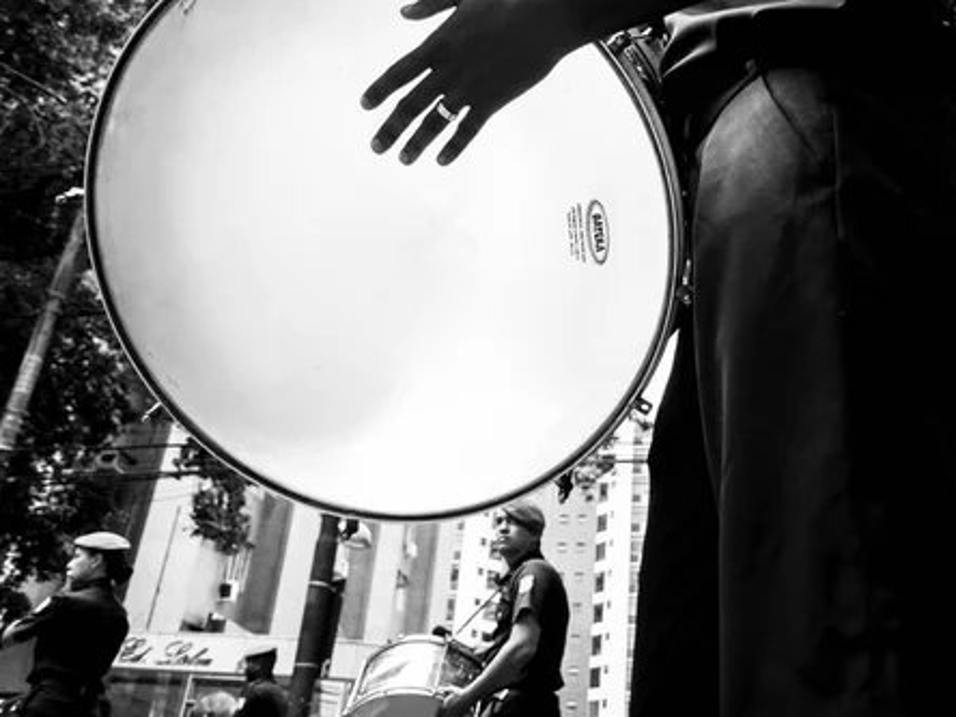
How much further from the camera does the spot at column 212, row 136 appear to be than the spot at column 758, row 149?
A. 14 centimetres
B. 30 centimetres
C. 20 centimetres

B

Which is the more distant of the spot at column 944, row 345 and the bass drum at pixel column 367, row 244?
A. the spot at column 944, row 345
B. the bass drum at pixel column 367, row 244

B

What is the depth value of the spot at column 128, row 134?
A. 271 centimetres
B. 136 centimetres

B

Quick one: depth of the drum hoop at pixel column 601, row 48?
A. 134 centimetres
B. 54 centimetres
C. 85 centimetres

A

